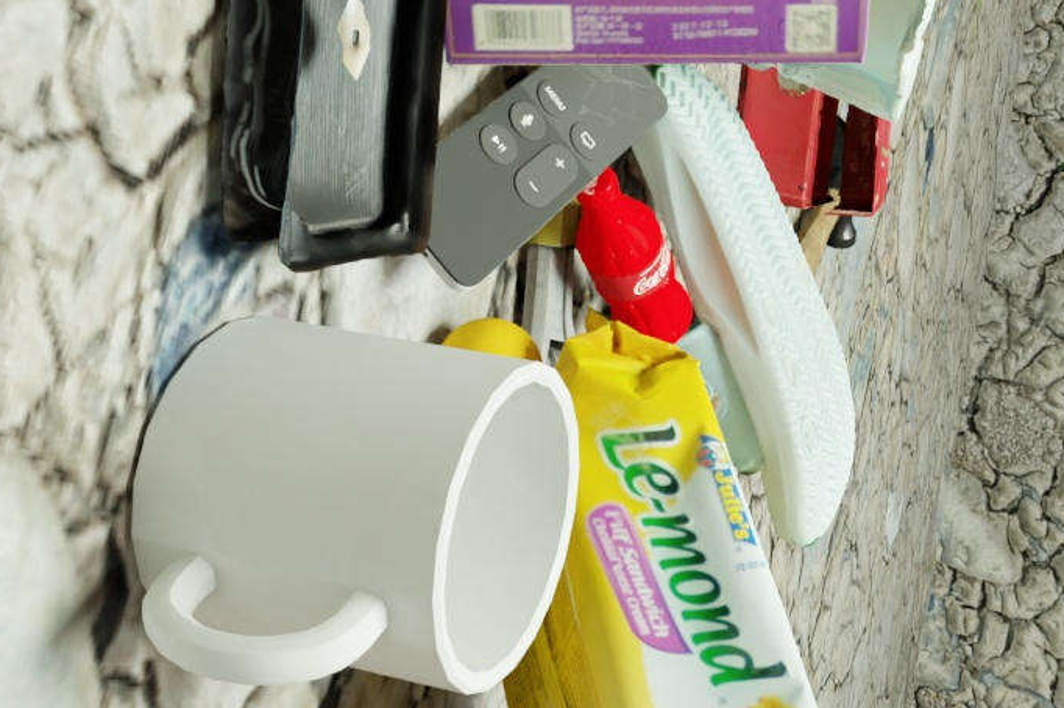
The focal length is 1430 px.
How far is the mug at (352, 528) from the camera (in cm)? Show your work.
Edge pixels: (130, 506), (575, 506)
Real size ≈ 12.2 cm
Apparent size = 575 - 130 = 445 px
Distance = focal length × real size / apparent size = 1430 × 12.2 / 445 = 39.2 cm
